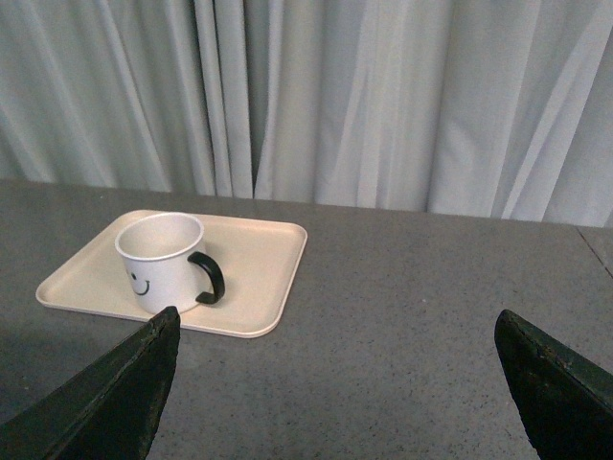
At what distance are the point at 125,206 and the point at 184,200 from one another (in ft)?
0.34

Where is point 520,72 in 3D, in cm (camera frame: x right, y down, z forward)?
(26.0, -19.7, 45.9)

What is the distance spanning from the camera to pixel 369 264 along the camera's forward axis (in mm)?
523

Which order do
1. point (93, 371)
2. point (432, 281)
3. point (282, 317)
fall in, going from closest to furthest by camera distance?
point (93, 371) → point (282, 317) → point (432, 281)

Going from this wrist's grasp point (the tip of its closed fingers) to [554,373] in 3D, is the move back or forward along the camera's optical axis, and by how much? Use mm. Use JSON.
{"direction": "back", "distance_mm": 22}

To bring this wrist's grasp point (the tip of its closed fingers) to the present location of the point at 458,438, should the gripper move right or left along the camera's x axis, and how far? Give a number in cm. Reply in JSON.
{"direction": "right", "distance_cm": 11.8}

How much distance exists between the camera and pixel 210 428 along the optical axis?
32.6 centimetres

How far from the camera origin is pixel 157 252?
1.516 ft

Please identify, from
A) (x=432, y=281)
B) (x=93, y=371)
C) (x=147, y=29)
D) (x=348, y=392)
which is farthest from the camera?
(x=147, y=29)

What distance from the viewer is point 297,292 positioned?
0.47 metres

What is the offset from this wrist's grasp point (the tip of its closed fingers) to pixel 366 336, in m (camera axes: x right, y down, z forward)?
(0.056, 0.088, 0.311)

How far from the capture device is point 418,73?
53.3cm

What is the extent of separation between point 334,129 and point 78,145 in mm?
474

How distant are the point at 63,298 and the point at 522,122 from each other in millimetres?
635

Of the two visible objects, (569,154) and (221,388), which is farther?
(569,154)

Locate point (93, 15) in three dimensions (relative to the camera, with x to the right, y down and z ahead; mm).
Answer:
(-322, -330, 569)

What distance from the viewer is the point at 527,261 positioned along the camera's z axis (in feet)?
1.71

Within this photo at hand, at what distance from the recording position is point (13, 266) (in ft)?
1.74

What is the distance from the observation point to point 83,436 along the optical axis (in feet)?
0.21

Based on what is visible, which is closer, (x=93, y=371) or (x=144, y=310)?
(x=93, y=371)

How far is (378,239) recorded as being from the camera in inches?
22.69

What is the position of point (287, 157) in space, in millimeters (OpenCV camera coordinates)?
(-32, -131, 651)

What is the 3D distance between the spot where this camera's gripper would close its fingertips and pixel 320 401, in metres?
0.28

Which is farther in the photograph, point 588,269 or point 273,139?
point 273,139

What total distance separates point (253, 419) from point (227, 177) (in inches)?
17.55

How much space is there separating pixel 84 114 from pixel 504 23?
661 millimetres

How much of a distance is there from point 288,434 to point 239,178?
1.500ft
